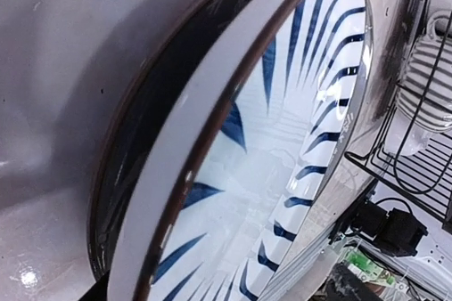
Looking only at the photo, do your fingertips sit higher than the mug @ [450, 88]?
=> No
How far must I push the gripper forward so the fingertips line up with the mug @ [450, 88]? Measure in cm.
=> 16.9 centimeters
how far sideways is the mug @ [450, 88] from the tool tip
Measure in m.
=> Right by 0.213 meters
